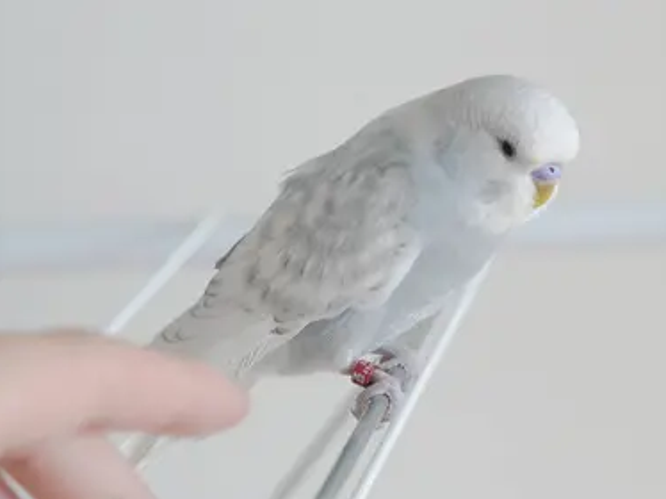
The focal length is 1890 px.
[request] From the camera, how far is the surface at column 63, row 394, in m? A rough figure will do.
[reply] Roughly 0.39 meters.
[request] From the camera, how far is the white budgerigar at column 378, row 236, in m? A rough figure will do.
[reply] Roughly 0.56 meters.
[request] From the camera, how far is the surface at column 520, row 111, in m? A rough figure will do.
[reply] Roughly 0.55 meters.
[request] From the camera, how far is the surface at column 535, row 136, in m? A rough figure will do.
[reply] Roughly 0.55 meters.
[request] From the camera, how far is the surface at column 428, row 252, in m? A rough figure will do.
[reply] Roughly 0.58 meters.
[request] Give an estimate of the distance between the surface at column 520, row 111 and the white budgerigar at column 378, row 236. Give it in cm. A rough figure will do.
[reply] Roughly 6 centimeters.
